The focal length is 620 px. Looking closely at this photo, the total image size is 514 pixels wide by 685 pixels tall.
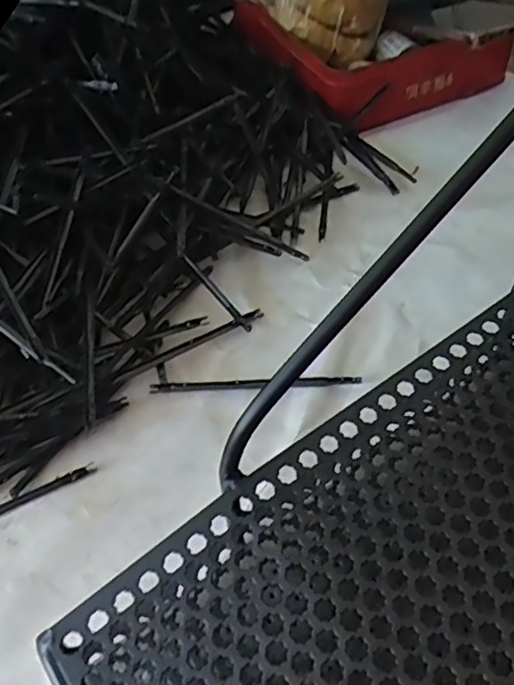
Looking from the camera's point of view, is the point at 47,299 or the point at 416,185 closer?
the point at 47,299

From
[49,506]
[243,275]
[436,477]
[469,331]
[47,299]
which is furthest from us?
[243,275]

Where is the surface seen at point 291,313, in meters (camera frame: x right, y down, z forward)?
(0.024, -0.019, 0.428)

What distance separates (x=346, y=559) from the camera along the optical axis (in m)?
0.236

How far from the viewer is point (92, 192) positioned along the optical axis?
41.7 cm

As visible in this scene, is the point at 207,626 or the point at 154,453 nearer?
the point at 207,626

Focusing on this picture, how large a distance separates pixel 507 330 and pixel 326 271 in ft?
0.564

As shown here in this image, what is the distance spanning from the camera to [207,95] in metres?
0.543

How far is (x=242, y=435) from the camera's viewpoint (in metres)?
0.257

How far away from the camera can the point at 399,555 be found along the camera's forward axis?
0.235 meters

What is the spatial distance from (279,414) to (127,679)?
0.184m

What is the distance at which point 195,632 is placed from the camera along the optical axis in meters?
0.227

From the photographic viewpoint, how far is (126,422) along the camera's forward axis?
376 mm

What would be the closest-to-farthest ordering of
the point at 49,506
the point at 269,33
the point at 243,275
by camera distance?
the point at 49,506 → the point at 243,275 → the point at 269,33

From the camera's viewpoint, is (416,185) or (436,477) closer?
(436,477)

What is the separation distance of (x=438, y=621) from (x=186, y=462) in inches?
7.02

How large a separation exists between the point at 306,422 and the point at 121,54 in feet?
1.009

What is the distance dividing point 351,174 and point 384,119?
110mm

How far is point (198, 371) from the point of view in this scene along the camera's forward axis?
40.1 cm

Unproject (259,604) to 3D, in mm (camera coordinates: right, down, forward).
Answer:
(1, 100, 230)

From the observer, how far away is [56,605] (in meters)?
0.312

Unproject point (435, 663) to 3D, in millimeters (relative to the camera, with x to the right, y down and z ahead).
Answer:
(62, 112, 209)

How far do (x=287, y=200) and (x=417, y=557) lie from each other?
316 millimetres
